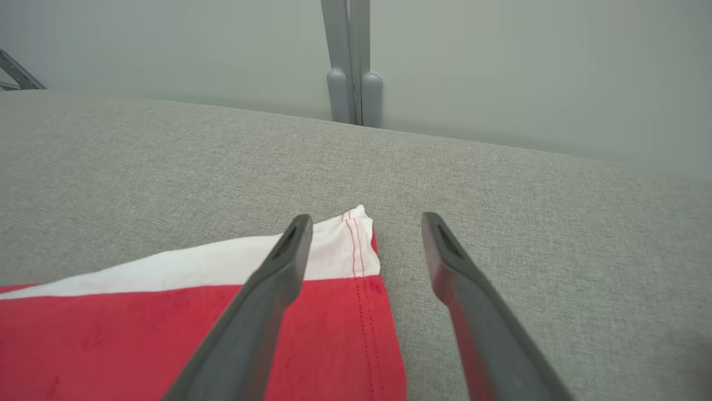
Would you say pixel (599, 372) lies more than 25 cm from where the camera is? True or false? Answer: false
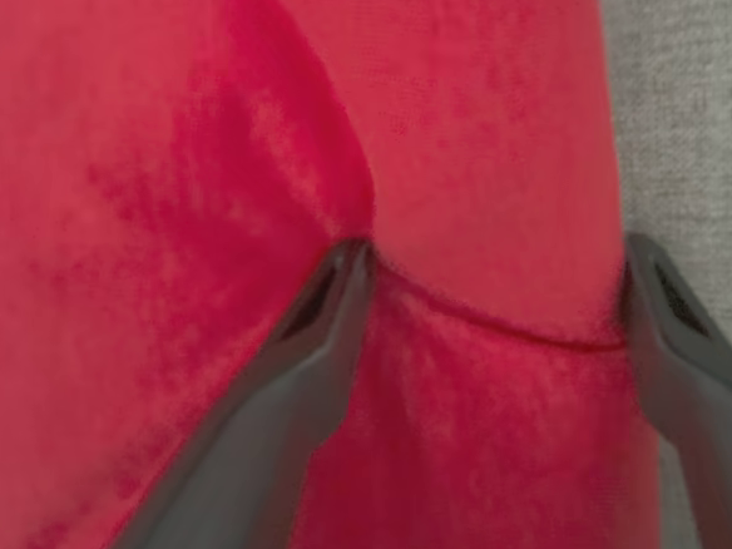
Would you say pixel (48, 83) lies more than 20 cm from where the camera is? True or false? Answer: false
